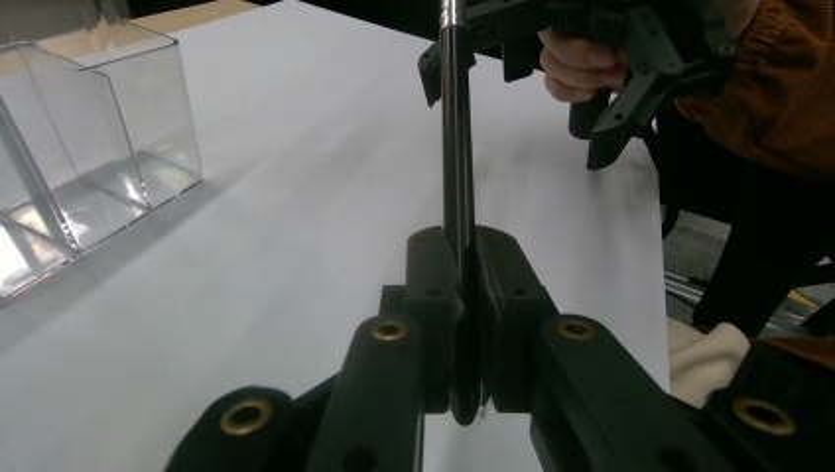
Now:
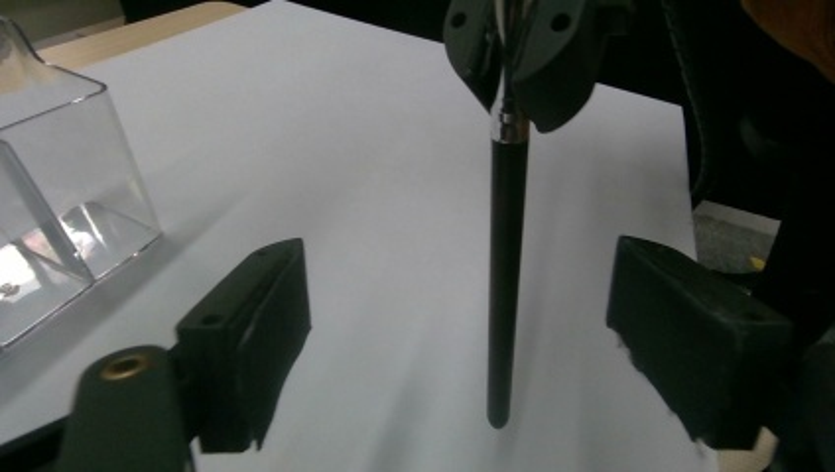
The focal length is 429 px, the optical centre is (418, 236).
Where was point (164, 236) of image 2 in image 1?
[204, 182]
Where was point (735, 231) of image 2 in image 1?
[711, 241]
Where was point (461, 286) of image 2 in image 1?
hidden
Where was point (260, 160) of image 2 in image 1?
[283, 128]
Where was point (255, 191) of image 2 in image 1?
[280, 151]
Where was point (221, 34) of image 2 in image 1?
[240, 26]
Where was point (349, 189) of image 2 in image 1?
[361, 154]
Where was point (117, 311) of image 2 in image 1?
[170, 234]
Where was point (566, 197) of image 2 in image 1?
[549, 169]
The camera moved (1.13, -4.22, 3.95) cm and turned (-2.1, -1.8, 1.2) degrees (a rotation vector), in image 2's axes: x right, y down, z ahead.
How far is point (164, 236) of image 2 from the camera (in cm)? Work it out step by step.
Same point in image 1: (204, 182)
Lens distortion: small
Corrected for the turn = (204, 182) rotated by (2.1, 1.8, -1.2) degrees = (218, 171)
Parallax in y = 171 - 236 = -65 px
Pixels from centre = 171 - 236 = -65 px
Depth = (focal length · move down - pixels from centre · move ahead) / parallax = (429 · (-4.22) - (-65) · 3.95) / (-65) = (-1810.38 - (-256.75)) / (-65) = -1553.63 / (-65) = 23.9 cm
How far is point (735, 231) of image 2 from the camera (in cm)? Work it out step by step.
Same point in image 1: (711, 241)
Lens distortion: small
Corrected for the turn = (711, 241) rotated by (2.1, 1.8, -1.2) degrees = (731, 219)
Parallax in y = 219 - 231 = -12 px
Pixels from centre = 219 - 236 = -17 px
Depth = (focal length · move down - pixels from centre · move ahead) / parallax = (429 · (-4.22) - (-17) · 3.95) / (-12) = (-1810.38 - (-67.15)) / (-12) = -1743.23 / (-12) = 145.3 cm
